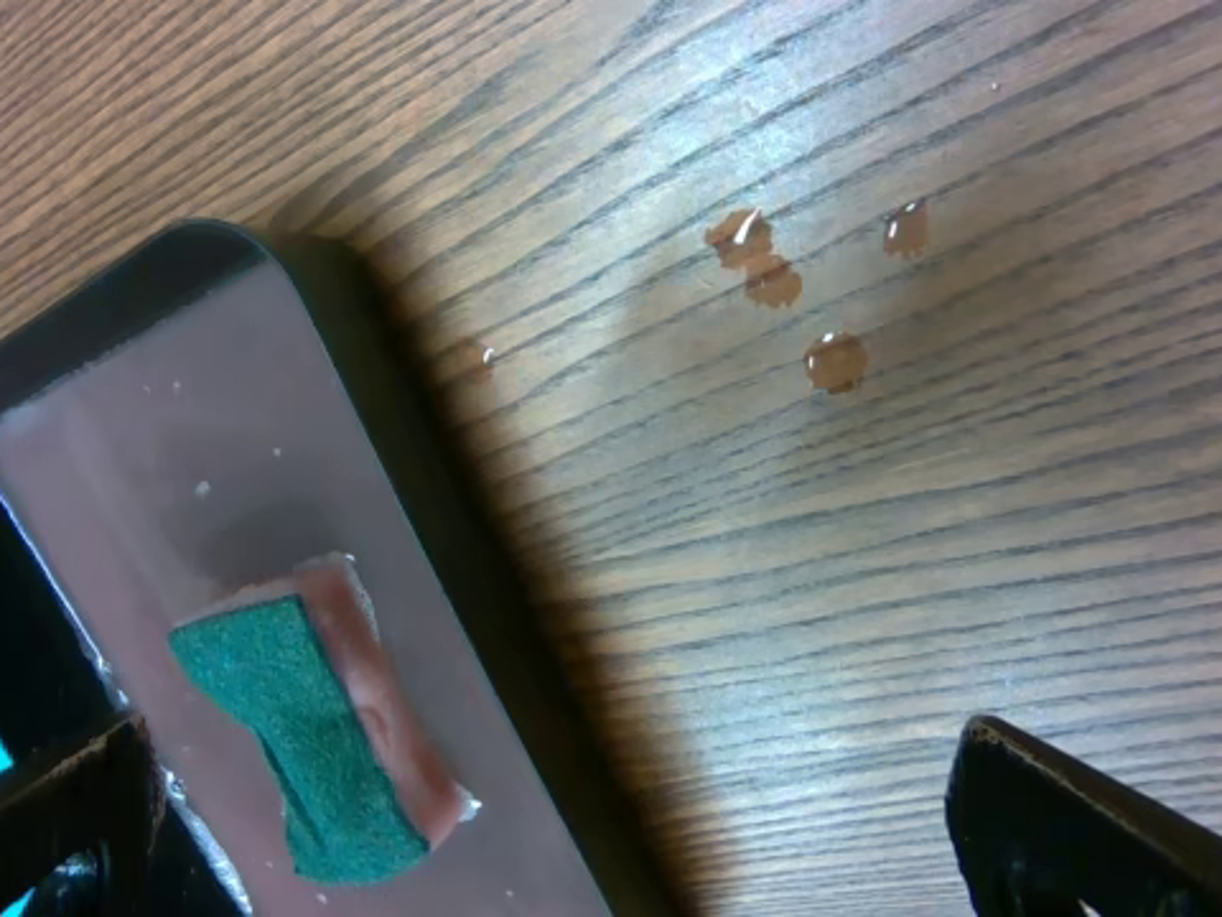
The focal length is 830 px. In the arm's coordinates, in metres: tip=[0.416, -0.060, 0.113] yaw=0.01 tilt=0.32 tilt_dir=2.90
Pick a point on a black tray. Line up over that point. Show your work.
Black tray: at (103, 485)
Going straight down, the gripper lands at: (699, 441)
Gap right in the image: about -0.189 m
Gap up in the image: about -0.036 m
Image right, in the arm's axes = (cos(yaw), sin(yaw)) = (cos(0.01), sin(0.01)) = (1.000, 0.010)
Image up, in the arm's axes = (-sin(yaw), cos(yaw)) = (-0.010, 1.000)
Move = gap right * image right + gap up * image up = -0.189 * (1.000, 0.010) + (-0.036) * (-0.010, 1.000) = (-0.189, -0.038) m
Target = tip + move = (0.416, -0.060) + (-0.189, -0.038) = (0.227, -0.098) m
Length of the move = sqrt((-0.189)^2 + (-0.038)^2) = 0.193 m
Lined up before moving (within 0.02 m)? 0.193 >= 0.02, so no
